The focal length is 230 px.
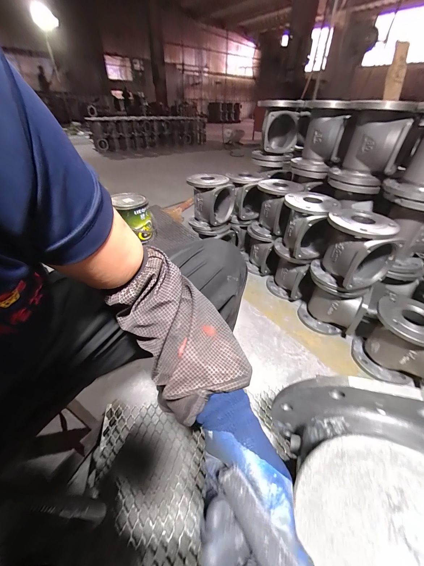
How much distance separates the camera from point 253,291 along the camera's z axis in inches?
39.56

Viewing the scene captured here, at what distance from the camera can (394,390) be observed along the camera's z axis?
0.324 metres

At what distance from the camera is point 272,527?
18.5 centimetres

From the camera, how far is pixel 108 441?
547mm

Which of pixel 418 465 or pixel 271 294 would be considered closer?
pixel 418 465

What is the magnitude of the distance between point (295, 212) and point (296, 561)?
0.772 m

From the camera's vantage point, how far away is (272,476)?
20.4 centimetres

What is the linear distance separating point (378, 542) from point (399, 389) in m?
0.173

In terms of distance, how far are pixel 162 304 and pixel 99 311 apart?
13.4 cm

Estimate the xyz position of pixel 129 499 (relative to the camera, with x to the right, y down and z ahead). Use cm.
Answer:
(-16.9, 44.3, 46.9)

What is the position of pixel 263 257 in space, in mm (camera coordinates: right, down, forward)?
(236, -115, 1051)

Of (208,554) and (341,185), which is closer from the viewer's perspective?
(208,554)

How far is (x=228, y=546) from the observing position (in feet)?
0.620

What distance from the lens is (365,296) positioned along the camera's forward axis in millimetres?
728

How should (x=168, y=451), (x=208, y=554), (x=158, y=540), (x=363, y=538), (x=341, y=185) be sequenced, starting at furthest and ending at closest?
(x=341, y=185), (x=168, y=451), (x=158, y=540), (x=363, y=538), (x=208, y=554)

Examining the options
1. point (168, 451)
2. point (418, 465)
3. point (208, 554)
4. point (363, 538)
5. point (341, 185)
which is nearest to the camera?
point (208, 554)

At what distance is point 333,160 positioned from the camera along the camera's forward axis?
0.863m

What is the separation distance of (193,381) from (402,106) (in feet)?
2.809

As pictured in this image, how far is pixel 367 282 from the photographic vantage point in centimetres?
67.9

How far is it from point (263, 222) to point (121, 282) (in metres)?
0.833

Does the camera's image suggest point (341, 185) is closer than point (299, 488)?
No

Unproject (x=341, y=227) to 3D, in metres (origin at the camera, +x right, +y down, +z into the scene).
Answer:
(0.354, -0.152, 0.625)

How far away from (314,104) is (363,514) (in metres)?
1.037
